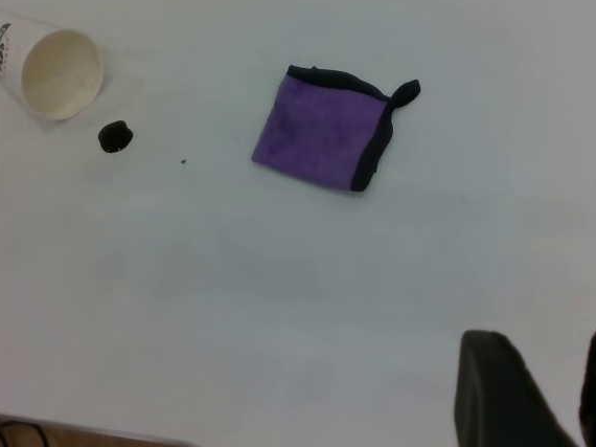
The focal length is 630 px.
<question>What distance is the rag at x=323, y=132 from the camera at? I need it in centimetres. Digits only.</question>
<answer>59.3</answer>
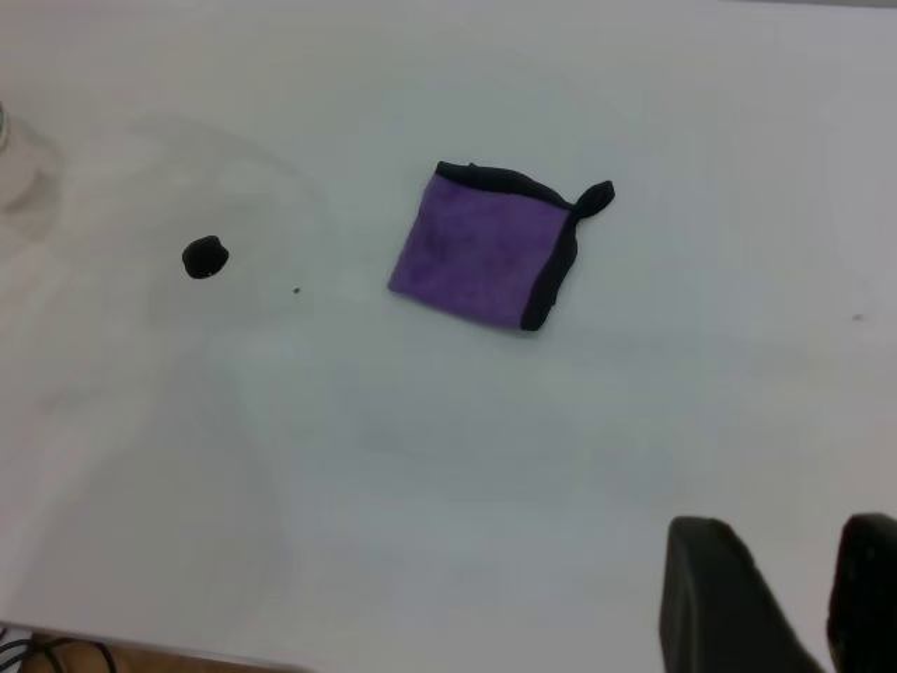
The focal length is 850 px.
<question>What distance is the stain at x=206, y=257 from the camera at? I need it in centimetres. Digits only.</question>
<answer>61.0</answer>
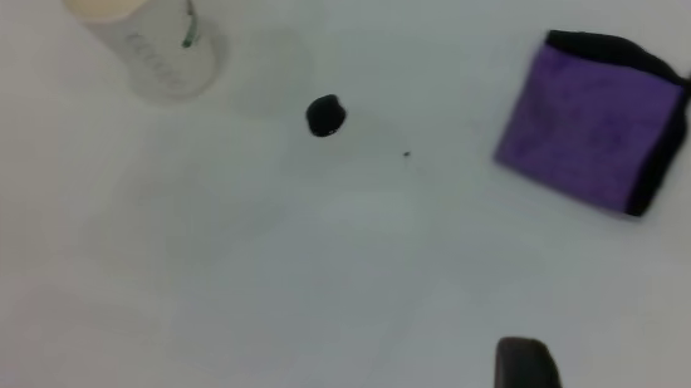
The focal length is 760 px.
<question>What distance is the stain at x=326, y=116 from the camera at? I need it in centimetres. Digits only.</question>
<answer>59.5</answer>
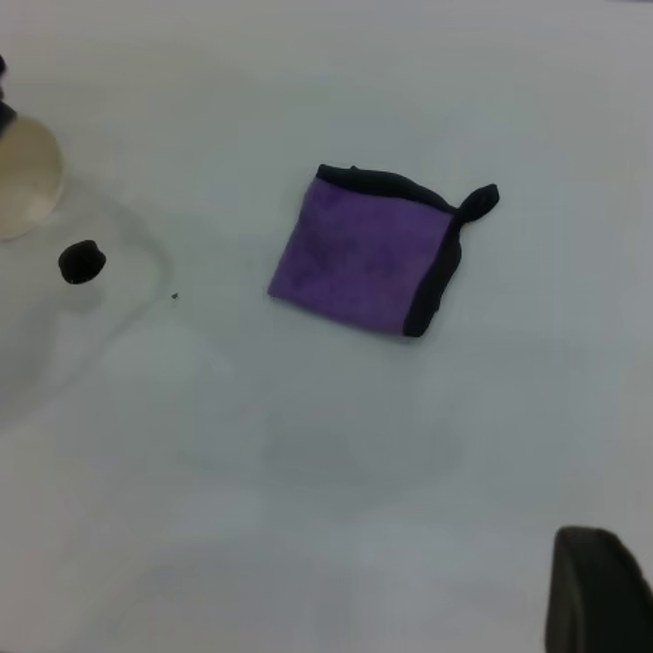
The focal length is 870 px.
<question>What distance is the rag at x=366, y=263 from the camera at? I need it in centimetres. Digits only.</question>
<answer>59.0</answer>
